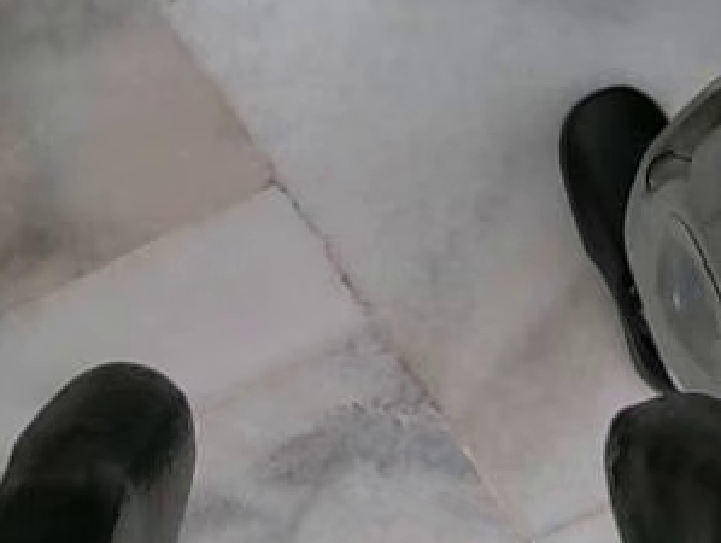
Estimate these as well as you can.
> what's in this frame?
A pale marble-like tiled floor seen from above, with dark rounded gripper parts at the edges and a grey rounded object at the right.
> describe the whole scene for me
The view looks down on a floor of large, pale grey and pinkish stone-like slabs with visible seams. Dark rounded parts, likely the gripper's, poke in at the lower left and the right. A grey, curved object is cut off by the right edge.
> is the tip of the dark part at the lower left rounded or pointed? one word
Rounded
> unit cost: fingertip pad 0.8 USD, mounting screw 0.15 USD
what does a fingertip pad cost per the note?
A fingertip pad costs 0.8 USD.
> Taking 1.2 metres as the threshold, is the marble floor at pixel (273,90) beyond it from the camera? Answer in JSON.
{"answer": false}
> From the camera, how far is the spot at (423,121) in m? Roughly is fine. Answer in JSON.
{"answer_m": 0.61}
